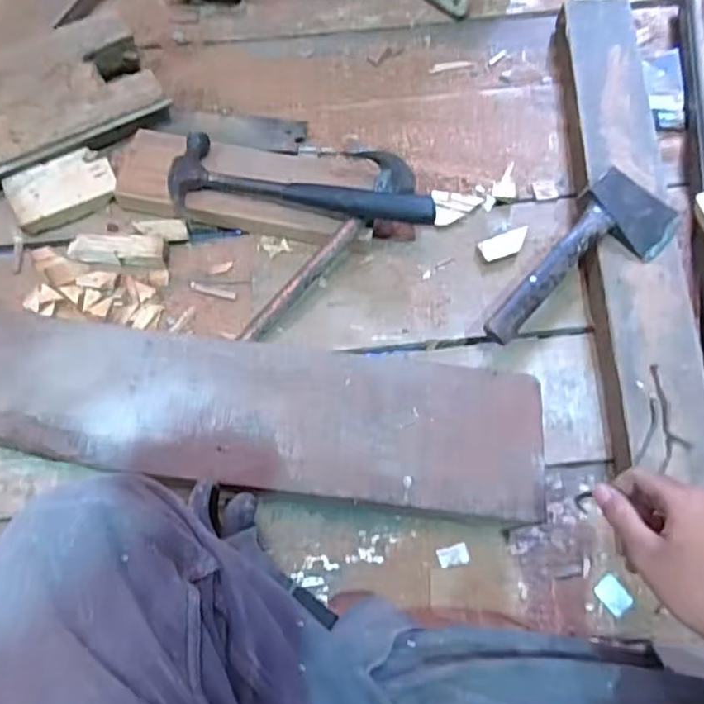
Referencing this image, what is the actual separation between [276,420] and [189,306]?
0.226m

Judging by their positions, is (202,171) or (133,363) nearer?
(133,363)

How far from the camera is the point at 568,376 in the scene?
2.284ft

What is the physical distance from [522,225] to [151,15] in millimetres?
630

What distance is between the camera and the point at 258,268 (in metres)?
0.727

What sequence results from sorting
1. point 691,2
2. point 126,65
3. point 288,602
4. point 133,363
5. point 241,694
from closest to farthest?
point 241,694, point 288,602, point 133,363, point 126,65, point 691,2

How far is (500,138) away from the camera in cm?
82.7

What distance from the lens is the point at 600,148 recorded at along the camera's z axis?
0.760 meters

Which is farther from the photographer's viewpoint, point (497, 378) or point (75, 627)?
point (497, 378)

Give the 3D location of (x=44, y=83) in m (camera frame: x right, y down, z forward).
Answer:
(-0.395, -0.343, 0.733)

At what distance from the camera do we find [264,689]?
375 mm

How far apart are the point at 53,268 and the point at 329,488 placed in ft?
1.467

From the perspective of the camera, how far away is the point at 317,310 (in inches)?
27.59

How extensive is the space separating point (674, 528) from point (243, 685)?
11.90 inches

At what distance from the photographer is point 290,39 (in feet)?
2.890

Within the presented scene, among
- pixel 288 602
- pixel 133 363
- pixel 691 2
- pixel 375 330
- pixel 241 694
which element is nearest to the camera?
pixel 241 694

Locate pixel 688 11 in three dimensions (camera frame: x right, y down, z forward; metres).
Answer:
(0.481, -0.488, 0.883)

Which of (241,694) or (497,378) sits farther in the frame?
(497,378)

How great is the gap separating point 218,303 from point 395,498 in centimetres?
32.9

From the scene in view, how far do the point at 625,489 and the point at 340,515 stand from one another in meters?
0.285

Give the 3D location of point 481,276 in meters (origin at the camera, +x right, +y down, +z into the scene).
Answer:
(0.160, -0.094, 0.744)

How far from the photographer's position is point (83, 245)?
2.323 ft

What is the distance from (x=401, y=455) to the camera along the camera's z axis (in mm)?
559
